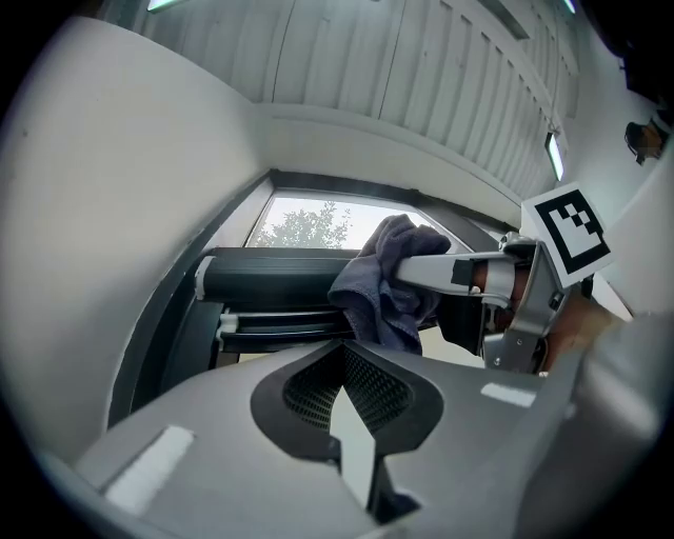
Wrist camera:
Taking 40 cm as the threshold, is the surface at (457, 154) beyond it from the camera?

yes

How far is the surface at (391, 299) from where the picture was taken?

13.1 cm

Say whether the surface at (477, 295) sits closer to the lens than the surface at (220, 242) does.

yes

distance camera the surface at (230, 231)

27.9 cm

Work out how far the surface at (212, 324) is from the camera's viewpoint.

12.2 cm

What's the 3D distance the surface at (212, 324) to the surface at (391, 299)?

16.7 cm

what is distance of the surface at (228, 322) to the camera

13.1 cm

